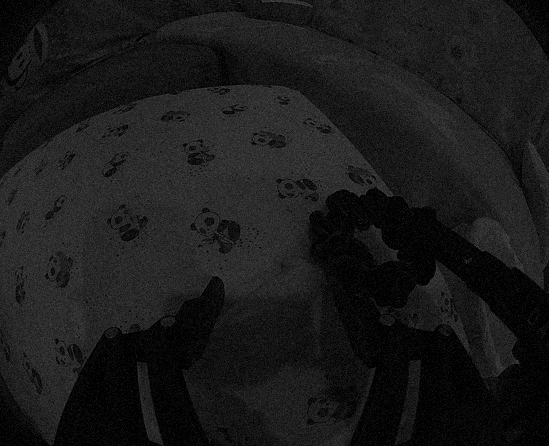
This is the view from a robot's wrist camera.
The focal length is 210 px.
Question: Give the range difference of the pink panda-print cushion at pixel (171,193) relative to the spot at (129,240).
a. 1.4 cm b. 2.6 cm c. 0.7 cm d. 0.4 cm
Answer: b

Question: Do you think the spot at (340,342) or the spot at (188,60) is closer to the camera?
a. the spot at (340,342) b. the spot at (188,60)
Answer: a

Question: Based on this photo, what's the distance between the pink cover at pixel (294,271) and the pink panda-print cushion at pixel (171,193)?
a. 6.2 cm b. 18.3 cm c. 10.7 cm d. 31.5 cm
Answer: c

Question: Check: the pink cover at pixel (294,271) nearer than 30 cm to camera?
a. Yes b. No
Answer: a

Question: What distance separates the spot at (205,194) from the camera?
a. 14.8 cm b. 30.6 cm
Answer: a

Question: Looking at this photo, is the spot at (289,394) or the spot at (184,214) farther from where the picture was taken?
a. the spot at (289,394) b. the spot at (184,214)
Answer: b

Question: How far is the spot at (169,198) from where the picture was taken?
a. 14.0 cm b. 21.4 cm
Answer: a

